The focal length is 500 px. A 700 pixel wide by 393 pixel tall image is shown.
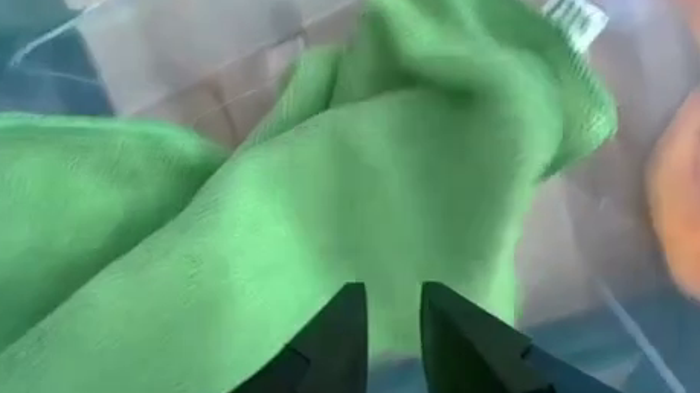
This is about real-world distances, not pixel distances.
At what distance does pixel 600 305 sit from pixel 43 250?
236mm

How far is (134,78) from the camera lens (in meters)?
0.23

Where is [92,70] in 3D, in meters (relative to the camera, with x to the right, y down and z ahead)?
(-0.117, -0.057, 0.227)

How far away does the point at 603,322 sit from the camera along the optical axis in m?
0.24

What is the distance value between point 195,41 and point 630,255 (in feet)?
0.73

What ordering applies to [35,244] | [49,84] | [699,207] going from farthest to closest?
[49,84] → [699,207] → [35,244]

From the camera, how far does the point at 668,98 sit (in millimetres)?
214

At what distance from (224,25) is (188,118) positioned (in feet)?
0.15

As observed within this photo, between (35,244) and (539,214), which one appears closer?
(35,244)

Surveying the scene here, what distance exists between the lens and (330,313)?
0.282ft

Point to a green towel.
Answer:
(311, 203)

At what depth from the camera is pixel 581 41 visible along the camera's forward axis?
21.0cm

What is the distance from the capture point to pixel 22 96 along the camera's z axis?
23.2 centimetres

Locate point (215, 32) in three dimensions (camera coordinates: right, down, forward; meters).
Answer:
(-0.059, -0.071, 0.219)

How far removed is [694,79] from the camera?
212 millimetres

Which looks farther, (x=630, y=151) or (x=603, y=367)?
(x=603, y=367)

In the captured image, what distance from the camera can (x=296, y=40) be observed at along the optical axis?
0.714 feet

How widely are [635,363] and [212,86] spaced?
24.6 cm
